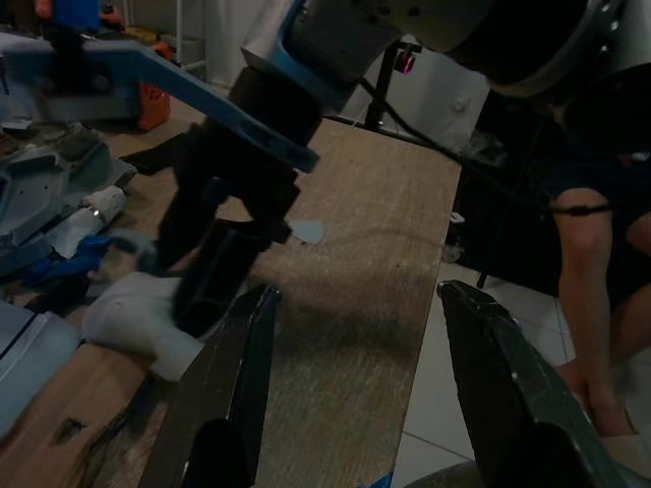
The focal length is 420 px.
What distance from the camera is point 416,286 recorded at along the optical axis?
0.309 meters

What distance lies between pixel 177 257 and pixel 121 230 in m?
0.082

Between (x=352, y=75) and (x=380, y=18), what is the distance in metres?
0.028

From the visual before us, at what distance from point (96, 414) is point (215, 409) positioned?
6.11 inches

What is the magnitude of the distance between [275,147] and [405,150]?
13.60 inches

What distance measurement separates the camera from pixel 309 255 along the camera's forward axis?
313 millimetres

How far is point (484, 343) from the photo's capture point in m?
0.083

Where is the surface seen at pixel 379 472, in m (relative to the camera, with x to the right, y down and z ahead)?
(0.023, 0.108, 0.193)

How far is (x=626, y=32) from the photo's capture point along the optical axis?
0.173 m

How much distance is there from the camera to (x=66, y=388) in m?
0.192

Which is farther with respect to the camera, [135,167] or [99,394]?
[135,167]

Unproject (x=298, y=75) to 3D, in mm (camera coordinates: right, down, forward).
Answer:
(-15, -75, 188)

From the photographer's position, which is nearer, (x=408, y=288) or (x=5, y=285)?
(x=5, y=285)

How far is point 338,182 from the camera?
1.364 ft

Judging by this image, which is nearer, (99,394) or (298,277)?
(99,394)

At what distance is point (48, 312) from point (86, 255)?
59 millimetres

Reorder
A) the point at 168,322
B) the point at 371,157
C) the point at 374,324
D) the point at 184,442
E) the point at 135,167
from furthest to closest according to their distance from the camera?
the point at 371,157
the point at 135,167
the point at 374,324
the point at 168,322
the point at 184,442

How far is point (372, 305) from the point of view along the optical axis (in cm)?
28.3

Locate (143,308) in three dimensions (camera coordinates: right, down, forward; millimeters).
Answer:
(-97, 34, 213)

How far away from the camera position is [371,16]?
17.9 centimetres

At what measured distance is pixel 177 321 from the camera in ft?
0.694

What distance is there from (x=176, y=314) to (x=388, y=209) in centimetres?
23.2

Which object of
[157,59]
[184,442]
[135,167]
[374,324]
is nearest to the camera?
[184,442]
